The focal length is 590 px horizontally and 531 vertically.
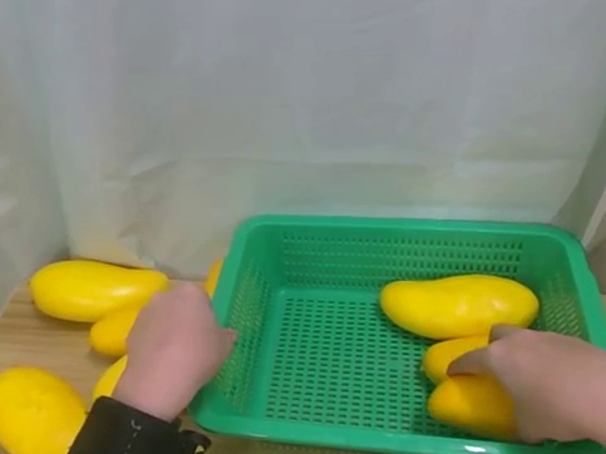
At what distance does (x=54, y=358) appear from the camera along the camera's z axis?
640 mm

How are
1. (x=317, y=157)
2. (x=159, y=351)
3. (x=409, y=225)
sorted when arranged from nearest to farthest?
(x=159, y=351)
(x=317, y=157)
(x=409, y=225)

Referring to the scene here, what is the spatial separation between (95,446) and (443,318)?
0.363 meters

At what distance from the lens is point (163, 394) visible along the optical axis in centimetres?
39.9

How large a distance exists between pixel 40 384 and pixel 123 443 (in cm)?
21.8

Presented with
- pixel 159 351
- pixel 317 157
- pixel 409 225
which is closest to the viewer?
pixel 159 351

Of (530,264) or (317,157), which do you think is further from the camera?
(530,264)

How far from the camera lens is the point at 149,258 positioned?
0.692 metres

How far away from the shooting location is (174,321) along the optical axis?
447 millimetres

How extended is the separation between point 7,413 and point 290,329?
29.2cm

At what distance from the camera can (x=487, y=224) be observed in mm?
621

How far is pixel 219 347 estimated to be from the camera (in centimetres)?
45.6

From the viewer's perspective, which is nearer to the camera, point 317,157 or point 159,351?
point 159,351

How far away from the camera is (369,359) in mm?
620

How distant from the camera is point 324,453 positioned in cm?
54.7

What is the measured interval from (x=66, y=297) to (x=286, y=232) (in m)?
0.261

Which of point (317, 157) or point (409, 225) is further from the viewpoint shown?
point (409, 225)

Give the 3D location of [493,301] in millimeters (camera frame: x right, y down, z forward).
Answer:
(190, 83, 599)

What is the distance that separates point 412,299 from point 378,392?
0.362ft

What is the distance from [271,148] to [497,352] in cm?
27.3

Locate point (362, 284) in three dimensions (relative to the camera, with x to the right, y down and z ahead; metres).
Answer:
(0.069, 0.073, 0.685)

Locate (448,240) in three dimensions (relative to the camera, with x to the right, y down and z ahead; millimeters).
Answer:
(154, 16, 633)

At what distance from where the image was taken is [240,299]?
0.610m
